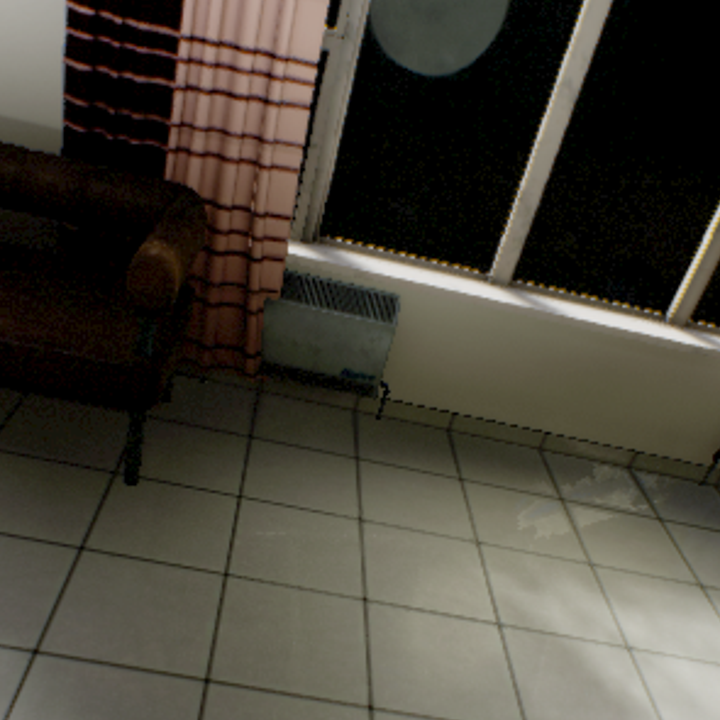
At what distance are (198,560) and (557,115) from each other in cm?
246

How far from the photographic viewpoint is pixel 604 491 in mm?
3905

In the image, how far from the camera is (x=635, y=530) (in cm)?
362

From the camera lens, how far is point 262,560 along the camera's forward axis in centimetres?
273

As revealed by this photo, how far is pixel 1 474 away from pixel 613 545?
2.58 metres

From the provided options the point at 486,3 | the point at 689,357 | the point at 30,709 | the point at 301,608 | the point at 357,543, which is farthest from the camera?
the point at 689,357

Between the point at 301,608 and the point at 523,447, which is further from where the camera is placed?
the point at 523,447

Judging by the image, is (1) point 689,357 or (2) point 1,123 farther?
(1) point 689,357

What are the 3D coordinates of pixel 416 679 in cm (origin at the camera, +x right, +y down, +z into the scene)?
(18, 103, 237)

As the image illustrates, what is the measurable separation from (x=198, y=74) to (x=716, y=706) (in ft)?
10.0

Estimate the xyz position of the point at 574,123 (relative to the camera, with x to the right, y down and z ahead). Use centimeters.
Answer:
(93, -99, 376)

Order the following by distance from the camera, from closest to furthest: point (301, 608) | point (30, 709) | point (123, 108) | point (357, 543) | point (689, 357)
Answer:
point (30, 709) → point (301, 608) → point (357, 543) → point (123, 108) → point (689, 357)

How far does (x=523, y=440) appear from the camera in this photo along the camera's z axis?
4.14 m

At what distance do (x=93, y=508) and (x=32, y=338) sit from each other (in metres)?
0.64

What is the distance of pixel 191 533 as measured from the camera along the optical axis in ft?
9.10

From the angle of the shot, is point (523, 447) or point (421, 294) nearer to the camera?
point (421, 294)

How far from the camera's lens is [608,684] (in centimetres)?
258

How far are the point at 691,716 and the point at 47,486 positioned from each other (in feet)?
7.96

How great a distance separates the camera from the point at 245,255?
11.8 feet

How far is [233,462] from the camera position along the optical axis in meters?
3.30

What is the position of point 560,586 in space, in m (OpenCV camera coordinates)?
(0.79, 0.92, 3.05)

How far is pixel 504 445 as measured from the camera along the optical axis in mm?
4105

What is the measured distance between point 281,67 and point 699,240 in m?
2.11
